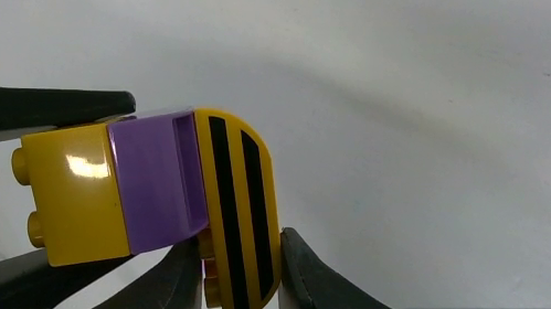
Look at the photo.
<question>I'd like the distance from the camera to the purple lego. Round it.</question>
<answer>4 inches</answer>
